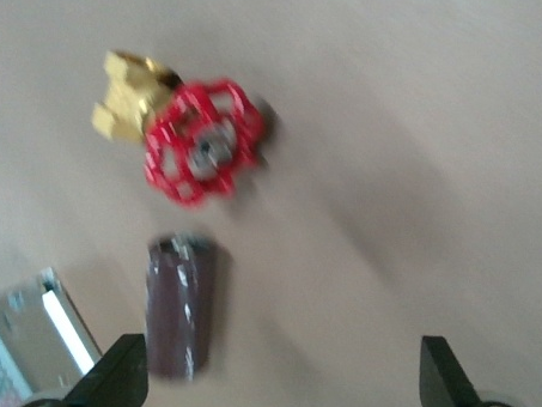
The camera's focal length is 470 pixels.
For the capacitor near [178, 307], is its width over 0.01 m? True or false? True.
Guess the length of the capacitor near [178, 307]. That's around 0.06 m.
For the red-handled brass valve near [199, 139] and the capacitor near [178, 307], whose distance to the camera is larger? It would be the capacitor.
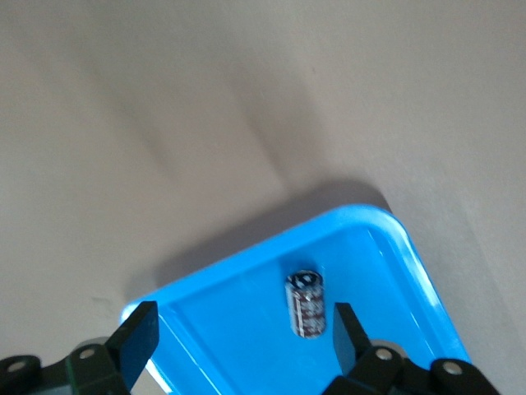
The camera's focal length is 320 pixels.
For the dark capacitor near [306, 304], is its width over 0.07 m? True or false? False.
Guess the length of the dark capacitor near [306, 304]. That's around 0.05 m.
